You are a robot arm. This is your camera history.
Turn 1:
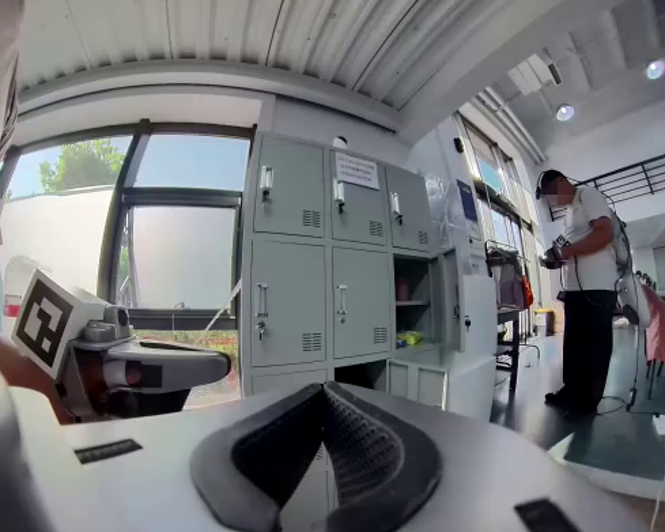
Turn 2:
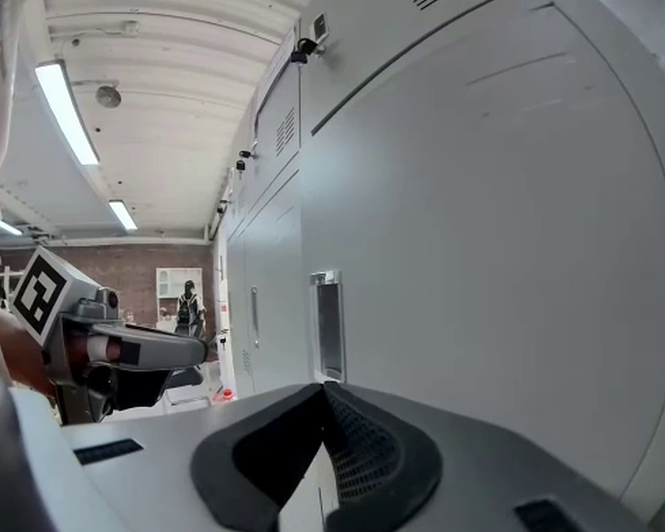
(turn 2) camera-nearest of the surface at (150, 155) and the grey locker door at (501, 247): the grey locker door at (501, 247)
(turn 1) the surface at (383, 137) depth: 167.1 centimeters
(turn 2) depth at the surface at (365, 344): 16.5 centimeters
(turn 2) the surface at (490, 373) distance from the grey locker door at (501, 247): 6.8 centimeters
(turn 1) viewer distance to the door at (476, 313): 101.1 centimeters
